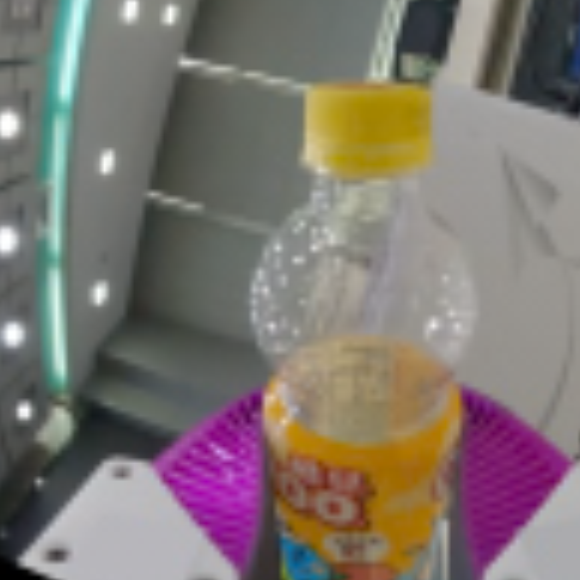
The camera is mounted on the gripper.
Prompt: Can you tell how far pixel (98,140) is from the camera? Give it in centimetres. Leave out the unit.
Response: 382.9

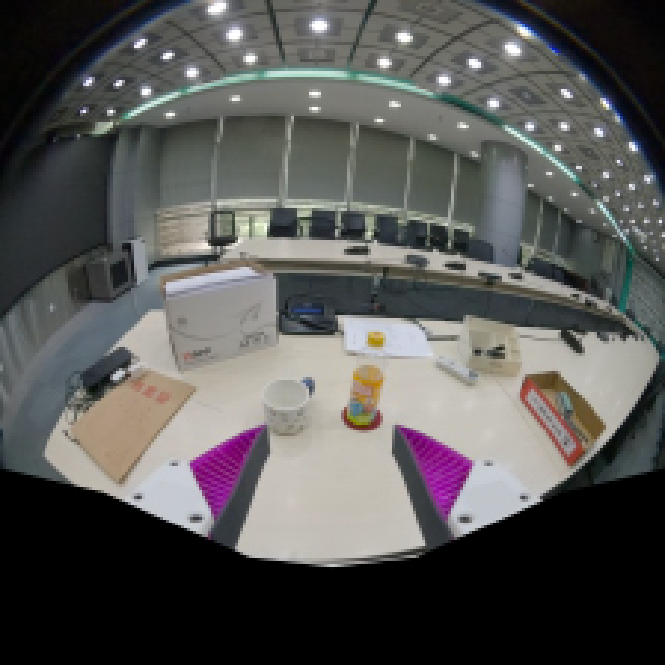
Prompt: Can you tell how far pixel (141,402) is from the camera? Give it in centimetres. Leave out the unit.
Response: 49.3

